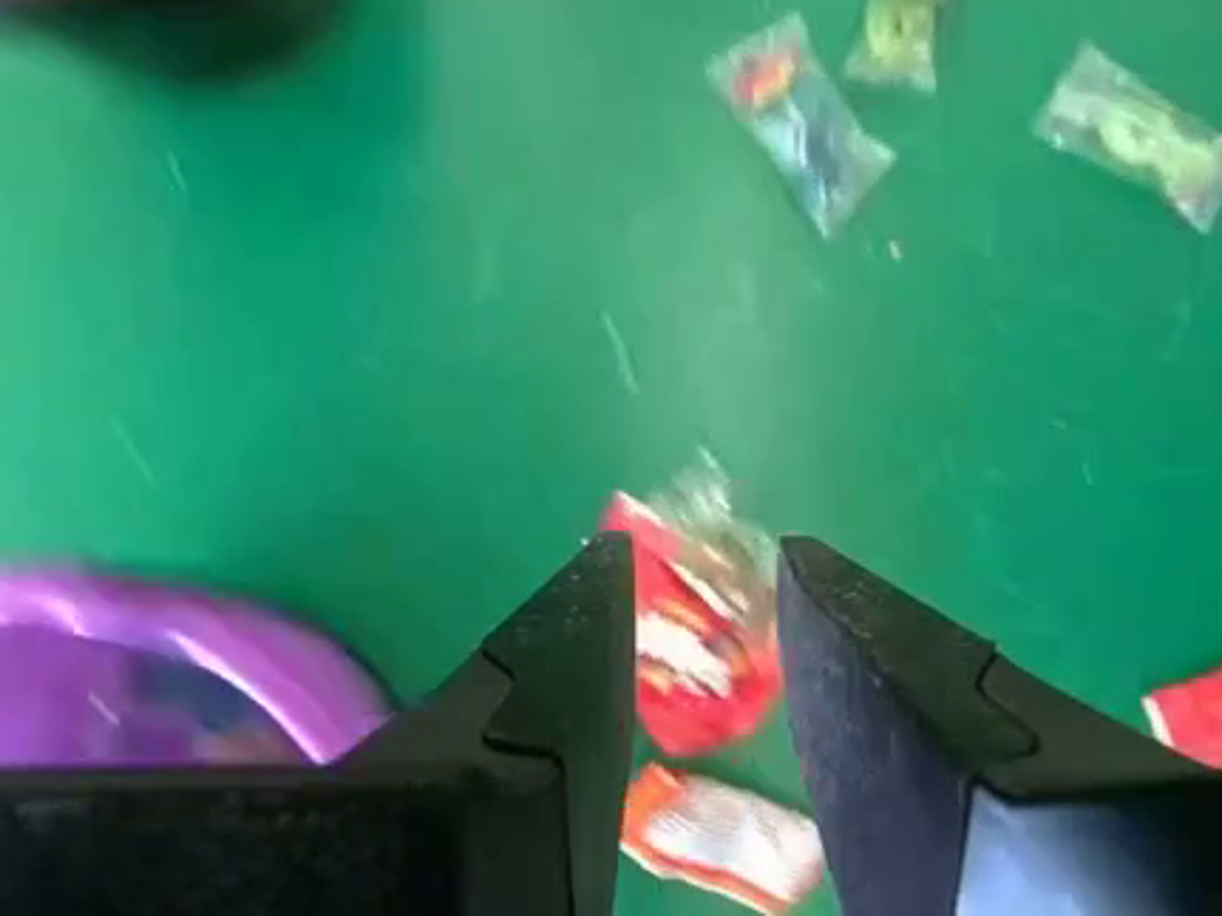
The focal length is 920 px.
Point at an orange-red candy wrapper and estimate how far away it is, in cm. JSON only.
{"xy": [710, 835], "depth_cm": 31.4}
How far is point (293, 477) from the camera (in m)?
0.318
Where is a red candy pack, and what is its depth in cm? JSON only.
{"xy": [710, 673], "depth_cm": 31.4}
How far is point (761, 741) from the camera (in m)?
0.329
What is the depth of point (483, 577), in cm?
32.3
